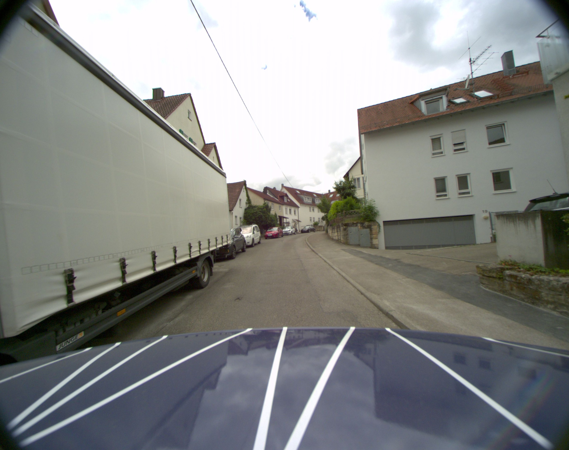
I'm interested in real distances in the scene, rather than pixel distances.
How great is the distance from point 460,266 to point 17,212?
8.28 m

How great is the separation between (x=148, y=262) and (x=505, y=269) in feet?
20.5

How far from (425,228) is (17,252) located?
15.9 m

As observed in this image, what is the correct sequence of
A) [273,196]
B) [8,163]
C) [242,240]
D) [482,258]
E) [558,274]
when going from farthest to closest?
[273,196] > [242,240] > [482,258] > [558,274] > [8,163]

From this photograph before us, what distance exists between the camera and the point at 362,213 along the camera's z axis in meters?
13.7

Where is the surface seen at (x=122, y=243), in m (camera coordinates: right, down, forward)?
(-2.05, 0.20, 2.52)

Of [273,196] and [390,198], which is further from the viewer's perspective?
[273,196]

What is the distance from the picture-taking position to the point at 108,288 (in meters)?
2.27

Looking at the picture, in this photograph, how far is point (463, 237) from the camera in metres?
12.2

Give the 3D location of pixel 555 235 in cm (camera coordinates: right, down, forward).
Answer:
(432, 13, 320)

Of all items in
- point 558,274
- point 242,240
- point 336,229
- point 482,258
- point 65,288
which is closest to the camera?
point 65,288

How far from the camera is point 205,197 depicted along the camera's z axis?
5.39 meters

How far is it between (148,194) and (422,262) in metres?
7.89

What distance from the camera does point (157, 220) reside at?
3268 mm

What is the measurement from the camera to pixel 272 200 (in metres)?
36.7

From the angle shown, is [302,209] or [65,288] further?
[302,209]

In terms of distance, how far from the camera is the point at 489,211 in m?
11.6

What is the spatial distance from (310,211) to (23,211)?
2068 inches

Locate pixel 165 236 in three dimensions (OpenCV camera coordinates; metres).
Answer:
(-2.07, 0.15, 3.43)

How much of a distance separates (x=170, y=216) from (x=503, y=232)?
20.4ft

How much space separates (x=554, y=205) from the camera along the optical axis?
526cm

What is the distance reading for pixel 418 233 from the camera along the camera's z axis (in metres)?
13.1

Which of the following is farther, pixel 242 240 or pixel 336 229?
pixel 336 229
